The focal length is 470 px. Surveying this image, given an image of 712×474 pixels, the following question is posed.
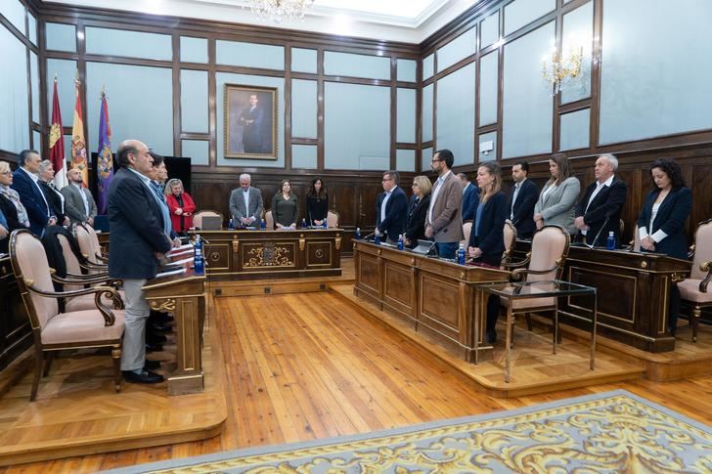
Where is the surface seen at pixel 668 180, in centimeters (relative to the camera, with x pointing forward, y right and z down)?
(377, 250, -45)

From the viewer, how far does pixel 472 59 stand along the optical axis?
760 centimetres

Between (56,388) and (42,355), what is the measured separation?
12.3 inches

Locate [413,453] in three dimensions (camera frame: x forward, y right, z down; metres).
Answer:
(2.26, 0.27, 1.04)

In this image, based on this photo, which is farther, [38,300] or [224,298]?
[224,298]

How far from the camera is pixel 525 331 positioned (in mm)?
4195

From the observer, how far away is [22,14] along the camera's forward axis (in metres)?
6.62

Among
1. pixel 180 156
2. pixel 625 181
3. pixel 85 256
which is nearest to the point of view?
pixel 85 256

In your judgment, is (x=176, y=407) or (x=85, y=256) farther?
(x=85, y=256)

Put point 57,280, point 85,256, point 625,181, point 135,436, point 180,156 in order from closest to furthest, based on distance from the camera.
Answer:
point 135,436, point 57,280, point 85,256, point 625,181, point 180,156

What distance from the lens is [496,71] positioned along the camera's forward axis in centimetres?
706

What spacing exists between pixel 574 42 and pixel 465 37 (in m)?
2.56

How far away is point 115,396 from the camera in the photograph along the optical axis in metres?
2.76

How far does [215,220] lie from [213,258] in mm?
538

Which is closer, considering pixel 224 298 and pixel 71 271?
pixel 71 271

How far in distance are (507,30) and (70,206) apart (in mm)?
6237

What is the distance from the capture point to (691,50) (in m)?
4.41

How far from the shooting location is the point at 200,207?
8266 mm

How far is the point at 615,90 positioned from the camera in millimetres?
5156

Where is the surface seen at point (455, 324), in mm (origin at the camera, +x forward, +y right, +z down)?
(3520, 744, 659)

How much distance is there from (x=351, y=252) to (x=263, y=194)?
6.54ft

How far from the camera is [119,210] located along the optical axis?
2.74m

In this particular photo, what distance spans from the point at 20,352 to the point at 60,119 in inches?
185
